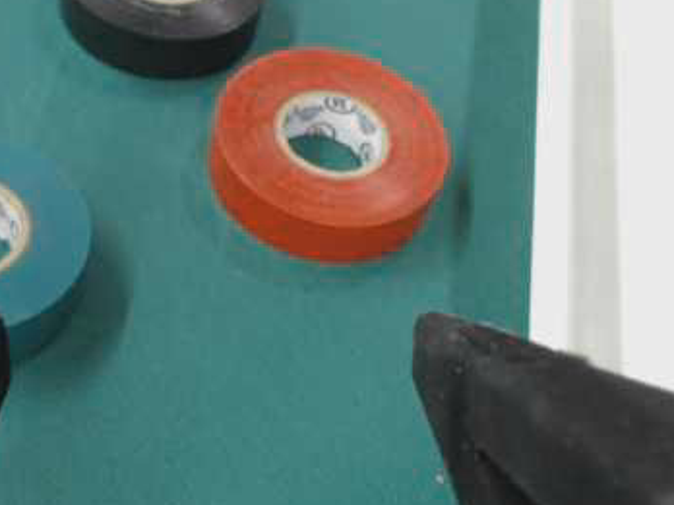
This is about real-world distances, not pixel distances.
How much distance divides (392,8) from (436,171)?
0.314 feet

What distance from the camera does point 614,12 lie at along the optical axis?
48.8 centimetres

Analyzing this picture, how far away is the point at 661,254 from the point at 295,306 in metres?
0.124

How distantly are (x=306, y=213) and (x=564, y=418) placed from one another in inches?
10.47

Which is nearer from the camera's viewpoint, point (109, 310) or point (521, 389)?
point (521, 389)

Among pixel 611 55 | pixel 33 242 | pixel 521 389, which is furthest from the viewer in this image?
pixel 611 55

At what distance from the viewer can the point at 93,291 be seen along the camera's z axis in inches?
14.13

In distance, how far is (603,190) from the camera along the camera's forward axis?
0.427m

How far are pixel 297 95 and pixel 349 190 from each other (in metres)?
0.041

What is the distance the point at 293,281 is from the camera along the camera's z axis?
377mm

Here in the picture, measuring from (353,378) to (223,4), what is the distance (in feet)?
0.455

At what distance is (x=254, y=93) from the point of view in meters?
0.397

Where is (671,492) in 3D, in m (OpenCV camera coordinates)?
(0.023, 0.017, 0.088)

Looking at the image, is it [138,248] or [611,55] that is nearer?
[138,248]

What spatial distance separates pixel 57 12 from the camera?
0.427 m

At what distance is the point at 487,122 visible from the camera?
1.436ft

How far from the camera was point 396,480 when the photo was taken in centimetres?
34.3

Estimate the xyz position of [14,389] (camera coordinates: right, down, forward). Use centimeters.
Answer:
(-8.7, 3.7, 33.3)

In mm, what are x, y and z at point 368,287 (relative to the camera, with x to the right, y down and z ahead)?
(10, 11, 383)

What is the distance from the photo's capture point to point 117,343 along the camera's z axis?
35.0 centimetres

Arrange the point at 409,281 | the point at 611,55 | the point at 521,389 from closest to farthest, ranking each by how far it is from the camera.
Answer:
the point at 521,389 → the point at 409,281 → the point at 611,55

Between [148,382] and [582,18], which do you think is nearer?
[148,382]

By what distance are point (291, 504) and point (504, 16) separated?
0.223 meters
